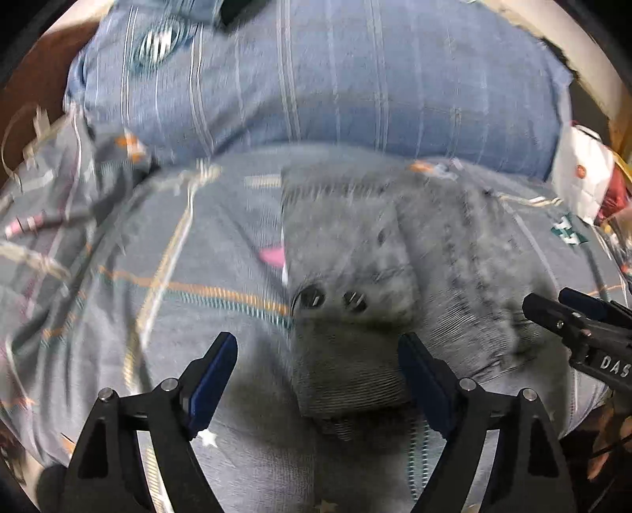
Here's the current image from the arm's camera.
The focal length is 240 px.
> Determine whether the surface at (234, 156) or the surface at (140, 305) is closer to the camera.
The surface at (140, 305)
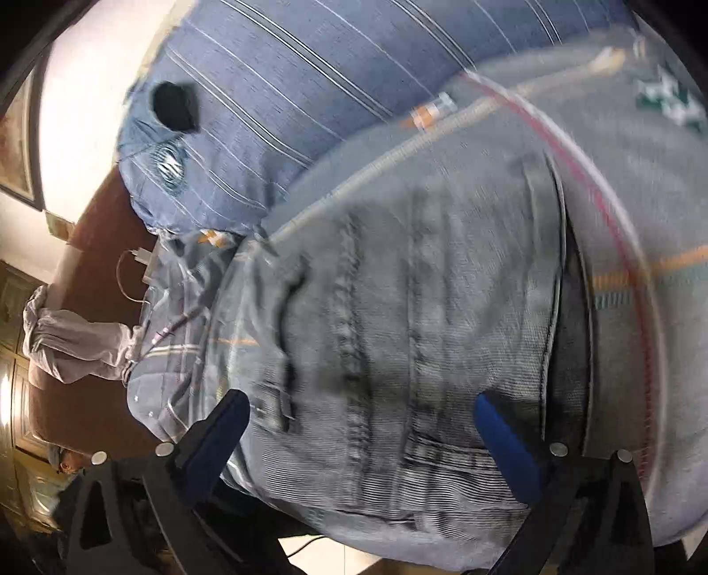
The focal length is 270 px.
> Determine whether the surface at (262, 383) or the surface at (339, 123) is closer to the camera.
The surface at (262, 383)
